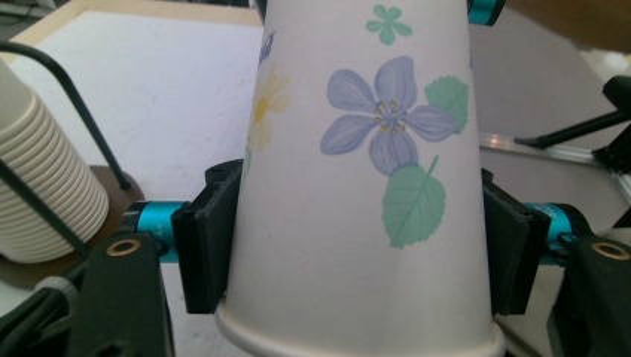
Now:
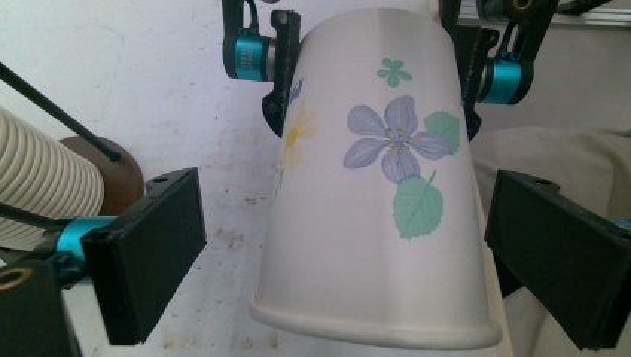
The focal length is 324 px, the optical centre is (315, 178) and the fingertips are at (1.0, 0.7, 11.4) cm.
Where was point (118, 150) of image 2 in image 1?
[129, 181]
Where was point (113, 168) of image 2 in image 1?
[120, 195]
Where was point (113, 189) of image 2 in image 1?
[115, 214]
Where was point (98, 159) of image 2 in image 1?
[110, 185]
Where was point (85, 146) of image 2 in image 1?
[106, 172]
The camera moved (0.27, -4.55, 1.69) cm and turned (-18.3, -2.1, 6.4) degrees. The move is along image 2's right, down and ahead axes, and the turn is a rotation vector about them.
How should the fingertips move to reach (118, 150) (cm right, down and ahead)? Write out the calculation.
In image 1: (129, 181)
Lens distortion: small
Without the rotation = (129, 181) rotated by (18.3, 2.1, -6.4) degrees = (133, 97)
Shift in y = 97 - 150 = -53 px
Pixels from centre = 97 - 178 = -81 px
Depth = (focal length × move down - pixels from centre × move ahead) / shift = (324 × (-4.55) - (-81) × 1.69) / (-53) = (-1474.2 - (-136.89)) / (-53) = -1337.31 / (-53) = 25.2 cm
Right of the camera = (x - centre x) × depth / focal length = (118 - 315) × 25.2 / 324 = -15.3 cm
Down from the camera = (y - centre y) × depth / focal length = (150 - 178) × 25.2 / 324 = -2.2 cm
Offset = (right, down, depth) - fingertips = (-15.3, -2.2, 25.2) - (1.0, 0.7, 11.4) = (-16.3, -2.9, 13.8) cm
Between the fingers? no
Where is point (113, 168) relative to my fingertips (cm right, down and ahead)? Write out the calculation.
In image 1: (120, 195)
Lens distortion: small
Without the rotation = (120, 195) rotated by (18.3, 2.1, -6.4) degrees = (129, 112)
Shift in y = 112 - 168 = -56 px
Pixels from centre = 112 - 178 = -66 px
Depth = (focal length × move down - pixels from centre × move ahead) / shift = (324 × (-4.55) - (-66) × 1.69) / (-56) = (-1474.2 - (-111.54)) / (-56) = -1362.66 / (-56) = 24.3 cm
Right of the camera ≈ -15.3 cm
Down from the camera ≈ -0.7 cm
Offset = (right, down, depth) - fingertips = (-15.3, -0.7, 24.3) - (1.0, 0.7, 11.4) = (-16.3, -1.4, 12.9) cm
Between the fingers? no
